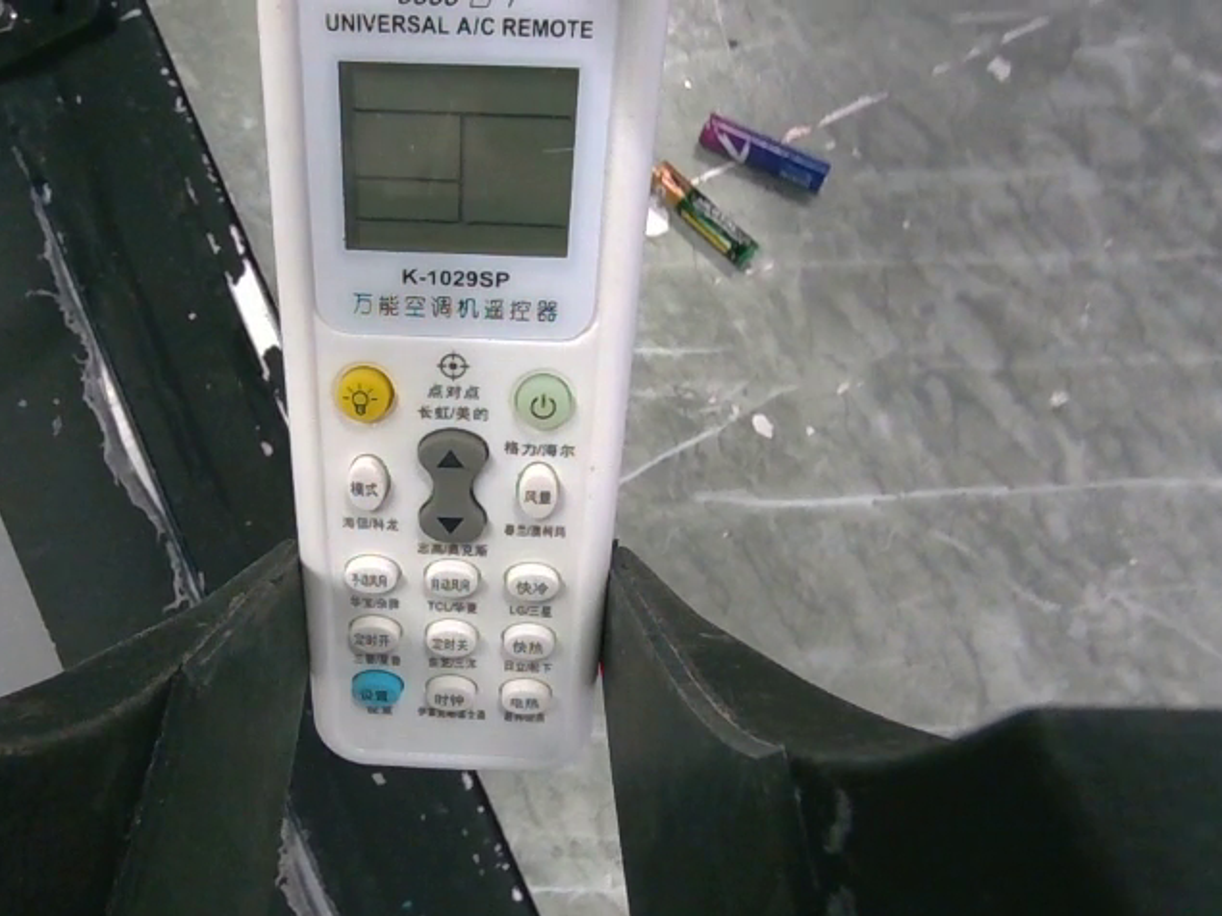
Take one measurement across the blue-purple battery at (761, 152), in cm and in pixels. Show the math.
Real span ≈ 4.3 cm
Opposite edges: (703, 127), (825, 181)
Span in pixels = sqrt((825 - 703)^2 + (181 - 127)^2) = 133 px
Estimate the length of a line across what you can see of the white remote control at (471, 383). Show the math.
Real span ≈ 4.7 cm
Opposite edges: (287, 383), (626, 383)
Span in pixels = 626 - 287 = 339 px
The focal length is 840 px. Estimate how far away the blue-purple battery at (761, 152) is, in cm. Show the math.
Depth = focal length * real span / span in pixels = 840 * 4.3 / 133 = 27.2 cm
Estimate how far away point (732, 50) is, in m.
0.282
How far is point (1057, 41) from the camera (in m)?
0.273
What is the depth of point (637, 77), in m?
0.099
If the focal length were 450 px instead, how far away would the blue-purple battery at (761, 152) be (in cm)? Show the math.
Depth = focal length * real span / span in pixels = 450 * 4.3 / 133 = 14.5 cm
